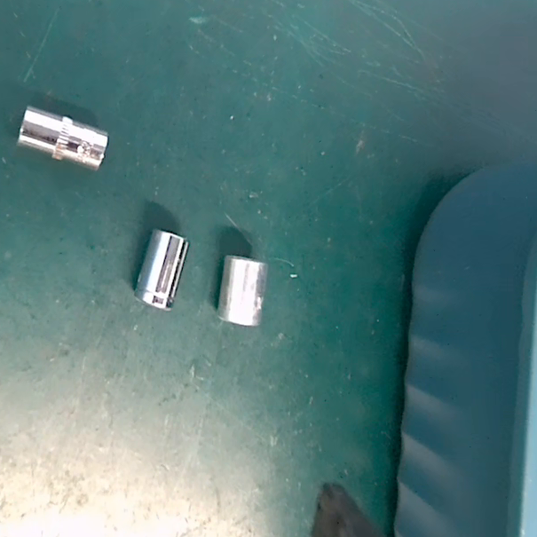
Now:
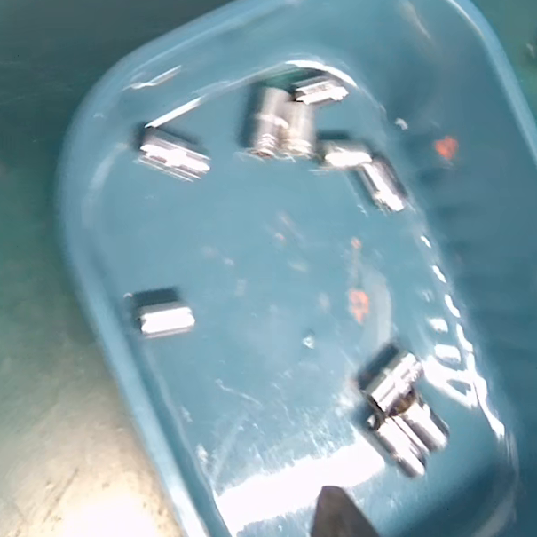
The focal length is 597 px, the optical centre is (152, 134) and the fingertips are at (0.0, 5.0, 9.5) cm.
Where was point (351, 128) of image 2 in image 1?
out of view
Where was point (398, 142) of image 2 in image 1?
out of view
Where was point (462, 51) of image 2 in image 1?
out of view
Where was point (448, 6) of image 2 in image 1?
out of view
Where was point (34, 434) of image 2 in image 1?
[268, 427]
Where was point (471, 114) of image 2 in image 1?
out of view
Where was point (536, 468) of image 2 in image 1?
out of view
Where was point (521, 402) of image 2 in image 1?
out of view
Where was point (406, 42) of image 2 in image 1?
out of view
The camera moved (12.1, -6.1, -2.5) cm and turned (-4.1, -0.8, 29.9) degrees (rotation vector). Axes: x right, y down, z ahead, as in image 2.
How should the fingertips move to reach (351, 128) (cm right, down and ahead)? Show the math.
In image 1: out of view, so can't triangulate
Depth by eye ~ 25.2 cm
Right of the camera = (x - centre x) * depth / focal length = (351 - 152) * 25.2 / 597 = 8.4 cm
Down from the camera = (y - centre y) * depth / focal length = (128 - 134) * 25.2 / 597 = -0.3 cm
From the fingertips = (right, down, depth) - fingertips = (8.4, -0.3, 25.2) - (0.0, 5.0, 9.5) = (8.4, -5.3, 15.7) cm
Is that point where the fingertips would close? no
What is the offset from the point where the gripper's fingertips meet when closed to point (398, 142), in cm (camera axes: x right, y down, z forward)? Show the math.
In image 1: out of view, so can't triangulate
Depth by eye ~ 25.3 cm
Right of the camera = (x - centre x) * depth / focal length = (398 - 152) * 25.3 / 597 = 10.4 cm
Down from the camera = (y - centre y) * depth / focal length = (142 - 134) * 25.3 / 597 = 0.3 cm
From the fingertips = (right, down, depth) - fingertips = (10.4, 0.3, 25.3) - (0.0, 5.0, 9.5) = (10.4, -4.7, 15.8) cm
Is that point where the fingertips would close? no
